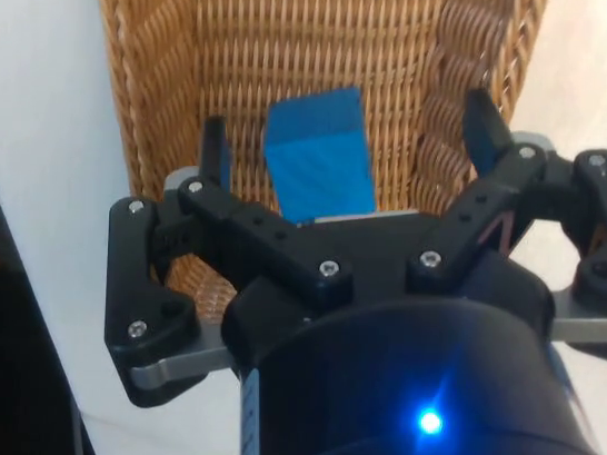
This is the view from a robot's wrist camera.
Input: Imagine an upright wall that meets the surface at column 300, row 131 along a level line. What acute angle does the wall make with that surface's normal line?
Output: 89 degrees.
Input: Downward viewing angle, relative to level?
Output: 52 degrees.
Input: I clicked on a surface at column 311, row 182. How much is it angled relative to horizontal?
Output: 5 degrees.
